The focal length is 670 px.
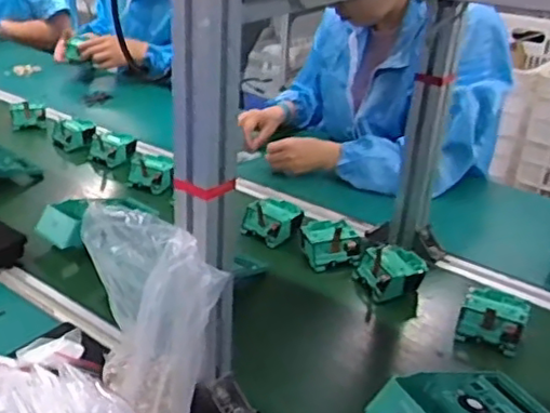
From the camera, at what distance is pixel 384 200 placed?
1134mm

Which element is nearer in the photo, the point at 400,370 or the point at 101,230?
the point at 101,230

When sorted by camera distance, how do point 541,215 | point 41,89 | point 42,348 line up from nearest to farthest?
point 42,348, point 541,215, point 41,89

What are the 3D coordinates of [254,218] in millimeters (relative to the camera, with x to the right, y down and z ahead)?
(-32, 20, 1031)

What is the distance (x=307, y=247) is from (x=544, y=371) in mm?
345

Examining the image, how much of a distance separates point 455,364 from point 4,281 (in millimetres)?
592

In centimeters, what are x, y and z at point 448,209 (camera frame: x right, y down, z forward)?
(28.7, 0.6, 114.9)

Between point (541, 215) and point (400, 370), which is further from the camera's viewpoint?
point (541, 215)

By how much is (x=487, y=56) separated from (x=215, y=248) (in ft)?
2.414

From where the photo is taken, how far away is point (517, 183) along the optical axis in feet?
5.567

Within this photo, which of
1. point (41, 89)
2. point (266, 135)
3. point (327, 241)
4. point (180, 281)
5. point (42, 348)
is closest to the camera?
point (180, 281)

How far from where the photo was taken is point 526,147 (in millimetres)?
1647

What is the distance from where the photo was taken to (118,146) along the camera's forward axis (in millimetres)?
1224

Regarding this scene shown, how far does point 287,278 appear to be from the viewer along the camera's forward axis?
3.069 feet

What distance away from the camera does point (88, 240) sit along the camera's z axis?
60.8 cm

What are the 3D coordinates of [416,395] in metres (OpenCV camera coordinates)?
(0.150, 0.201, 0.716)

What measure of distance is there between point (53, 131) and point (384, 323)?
80.6 centimetres

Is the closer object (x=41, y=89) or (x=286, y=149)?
(x=286, y=149)

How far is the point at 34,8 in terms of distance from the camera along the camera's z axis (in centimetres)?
197.3

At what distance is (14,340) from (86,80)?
3.411 feet

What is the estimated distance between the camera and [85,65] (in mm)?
1678

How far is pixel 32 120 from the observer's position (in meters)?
1.390

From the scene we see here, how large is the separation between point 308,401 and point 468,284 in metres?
0.293
